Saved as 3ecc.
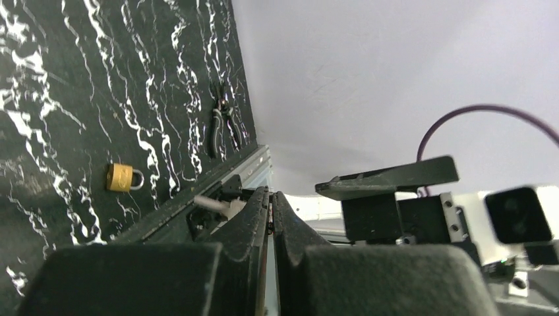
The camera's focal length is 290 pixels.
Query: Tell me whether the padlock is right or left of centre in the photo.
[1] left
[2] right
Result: [1] left
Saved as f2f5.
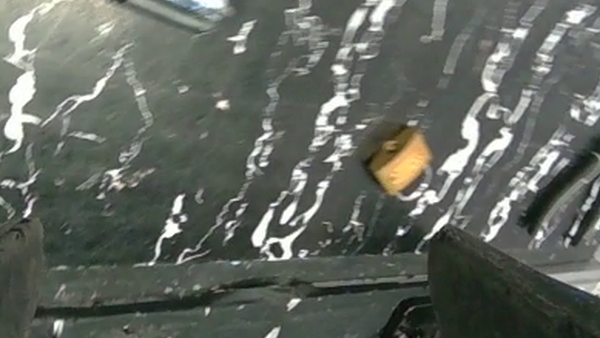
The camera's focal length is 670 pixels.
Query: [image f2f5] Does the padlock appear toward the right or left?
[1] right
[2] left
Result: [1] right
